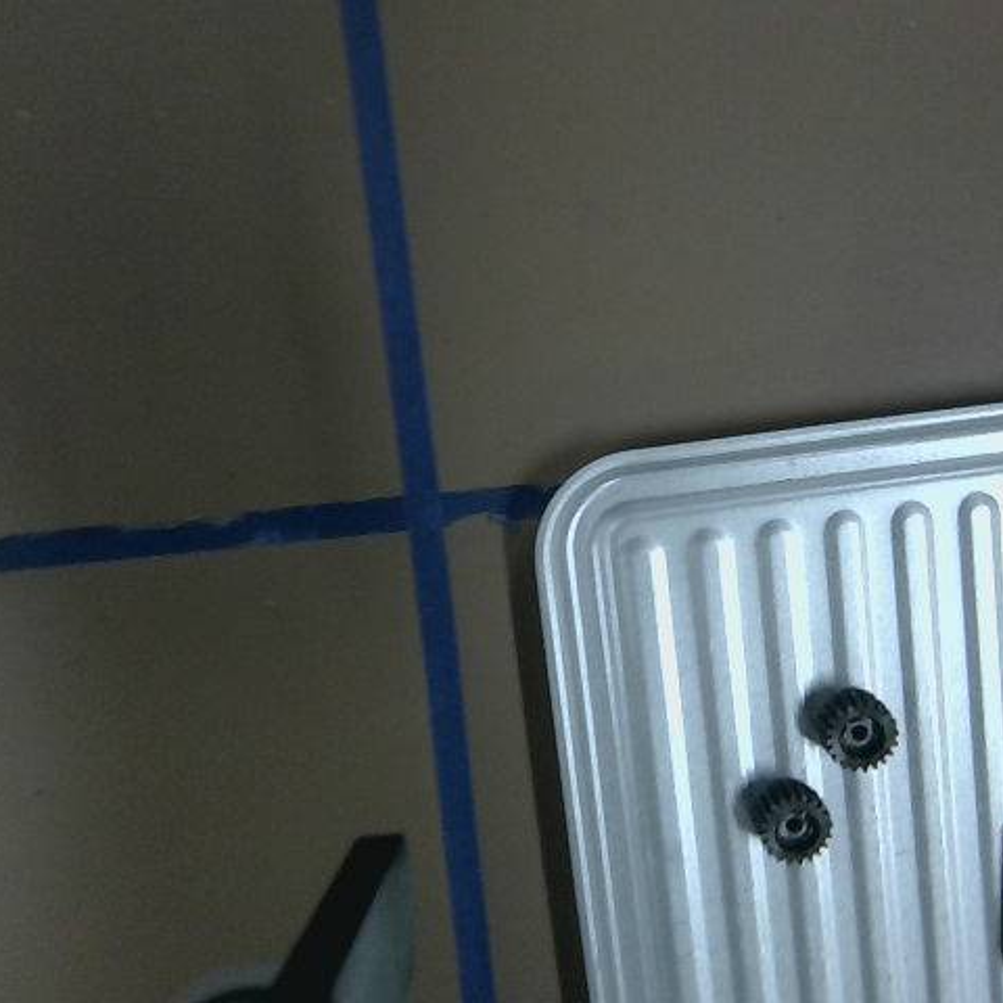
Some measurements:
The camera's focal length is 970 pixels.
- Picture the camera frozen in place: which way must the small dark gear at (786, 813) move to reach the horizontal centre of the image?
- left
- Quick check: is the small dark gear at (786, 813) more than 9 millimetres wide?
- yep
